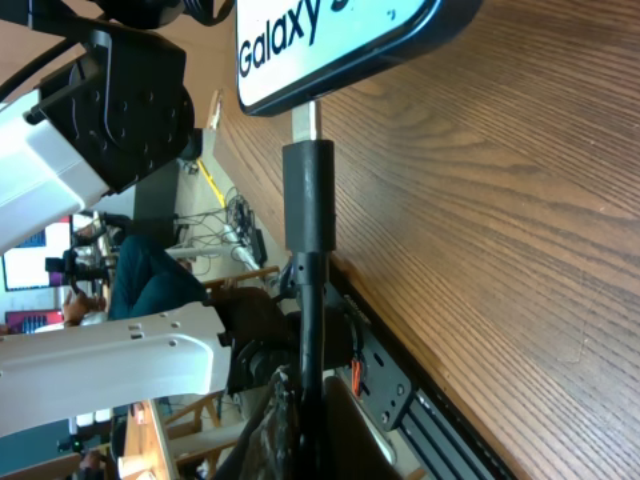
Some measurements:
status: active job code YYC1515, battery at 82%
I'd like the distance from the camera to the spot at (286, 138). 25 inches.
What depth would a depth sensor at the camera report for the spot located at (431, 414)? 15 inches.
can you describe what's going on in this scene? a black cable is held up close to the camera, with its plug going into a device labelled galaxy above a wooden table. white and black robot arm parts are on the left. behind them is a cluttered room with a seated person, screens and loose cables on the floor.
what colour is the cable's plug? black with a silver tip
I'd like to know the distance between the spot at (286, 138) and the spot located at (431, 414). 16 inches.
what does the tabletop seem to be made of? it looks like wood, or a wood-grain laminate.
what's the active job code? the active job code is YYC1515.
